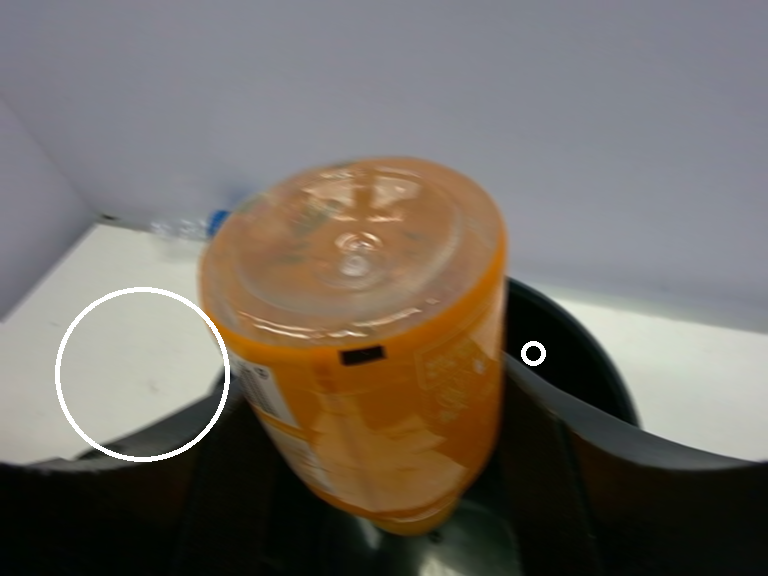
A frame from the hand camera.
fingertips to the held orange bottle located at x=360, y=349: 2.6 in
